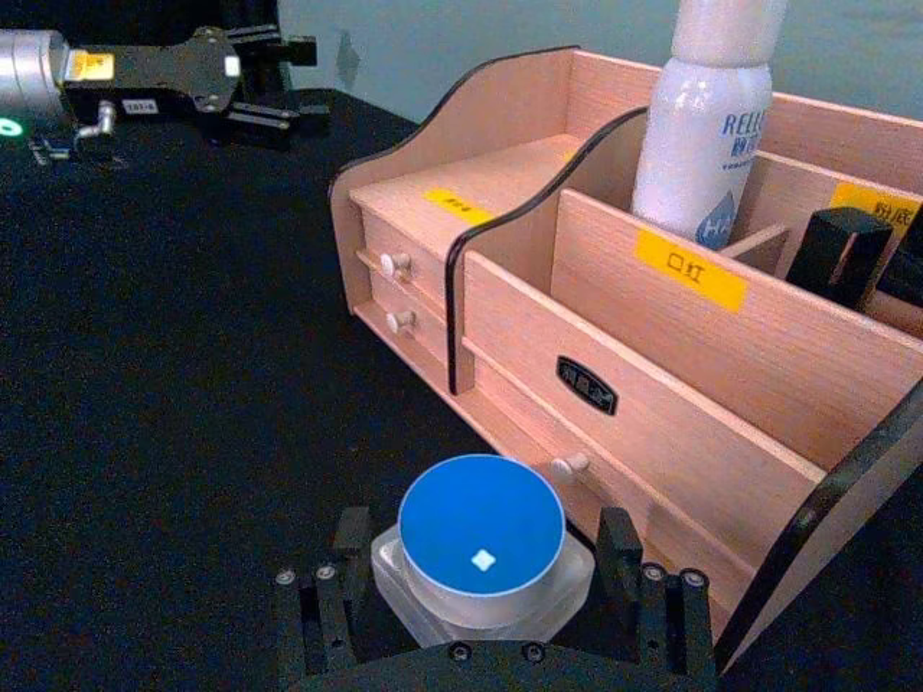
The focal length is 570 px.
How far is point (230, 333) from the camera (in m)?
0.360
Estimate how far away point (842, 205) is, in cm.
22.4
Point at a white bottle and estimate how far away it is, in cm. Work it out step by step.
Location: (713, 94)
Edges: (654, 97), (762, 128)
Apparent size = sqrt((762 - 654)**2 + (128 - 97)**2) = 112 px
Physical size ~ 4.2 cm
Depth = focal length * physical size / apparent size = 570 * 4.2 / 112 = 21.4 cm
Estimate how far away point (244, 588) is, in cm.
22.4
